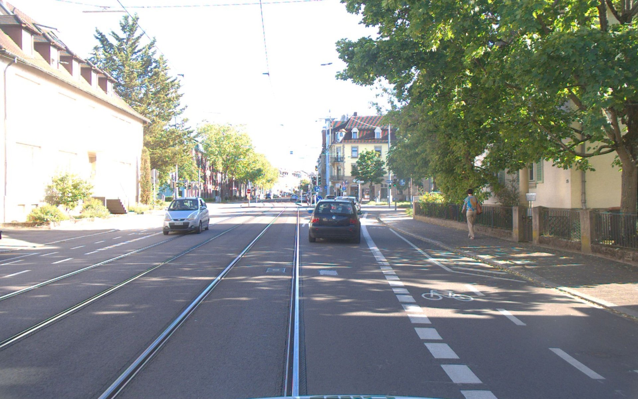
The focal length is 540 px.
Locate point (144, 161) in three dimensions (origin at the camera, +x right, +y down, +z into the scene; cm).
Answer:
(-1473, -270, 4401)

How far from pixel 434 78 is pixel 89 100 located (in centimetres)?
2803

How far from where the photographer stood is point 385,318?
6.83 metres

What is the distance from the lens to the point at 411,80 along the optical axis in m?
13.3

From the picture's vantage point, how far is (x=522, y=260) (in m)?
12.6

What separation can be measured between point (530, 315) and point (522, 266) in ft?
15.1

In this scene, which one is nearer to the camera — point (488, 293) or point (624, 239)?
point (488, 293)

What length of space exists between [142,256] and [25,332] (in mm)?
7787

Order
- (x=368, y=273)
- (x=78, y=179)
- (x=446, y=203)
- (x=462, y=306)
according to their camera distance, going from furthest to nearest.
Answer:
(x=78, y=179), (x=446, y=203), (x=368, y=273), (x=462, y=306)

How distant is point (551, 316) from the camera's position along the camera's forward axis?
7240 mm

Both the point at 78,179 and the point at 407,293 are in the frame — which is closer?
the point at 407,293

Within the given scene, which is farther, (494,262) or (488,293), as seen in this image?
(494,262)

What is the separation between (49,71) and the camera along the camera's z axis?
96.8ft

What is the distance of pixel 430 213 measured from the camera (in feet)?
97.7

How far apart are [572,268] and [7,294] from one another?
10659mm

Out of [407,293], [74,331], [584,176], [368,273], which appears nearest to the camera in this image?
[74,331]

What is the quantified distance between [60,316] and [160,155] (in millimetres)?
44134

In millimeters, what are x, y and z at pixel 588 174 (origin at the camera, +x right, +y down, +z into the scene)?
(8908, -699, 18067)

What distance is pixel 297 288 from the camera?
915 centimetres

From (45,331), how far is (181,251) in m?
8.85

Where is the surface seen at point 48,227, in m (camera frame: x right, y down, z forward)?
(-12.65, 1.38, 24.60)

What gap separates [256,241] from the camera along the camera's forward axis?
726 inches

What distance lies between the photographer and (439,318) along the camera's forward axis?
6.96 m
